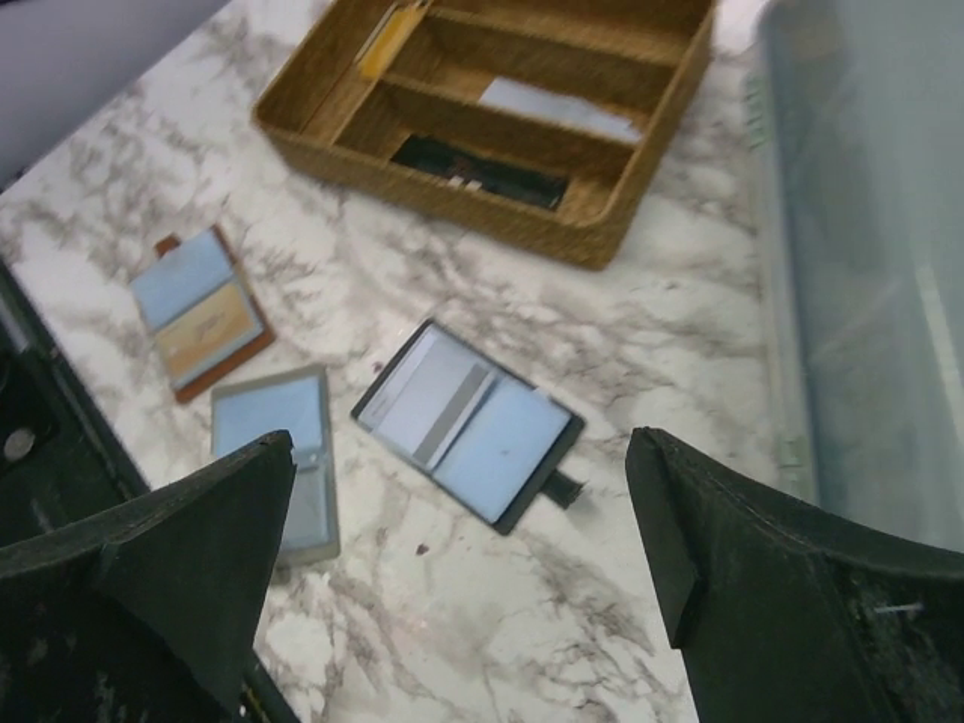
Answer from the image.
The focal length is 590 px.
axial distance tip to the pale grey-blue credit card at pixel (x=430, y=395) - 20.1 centimetres
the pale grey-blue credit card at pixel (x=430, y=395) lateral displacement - left by 3.8 centimetres
